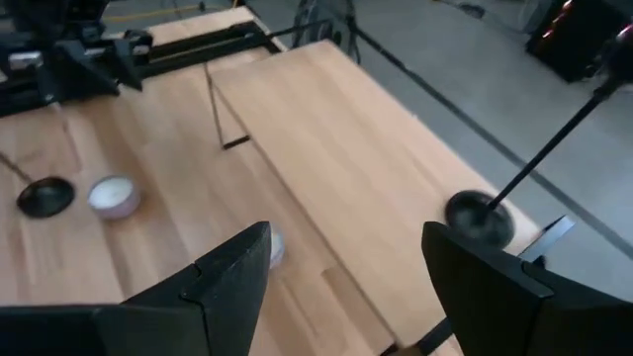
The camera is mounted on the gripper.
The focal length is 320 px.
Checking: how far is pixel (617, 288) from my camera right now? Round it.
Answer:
Close to 137 centimeters.
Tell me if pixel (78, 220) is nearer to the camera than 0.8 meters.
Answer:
yes
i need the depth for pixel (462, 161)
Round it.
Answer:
Roughly 38 centimeters from the viewpoint.
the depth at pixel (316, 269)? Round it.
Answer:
I'd estimate 44 centimeters.
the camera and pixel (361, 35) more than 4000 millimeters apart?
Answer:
no
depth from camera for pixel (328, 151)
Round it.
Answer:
Maybe 37 centimeters.
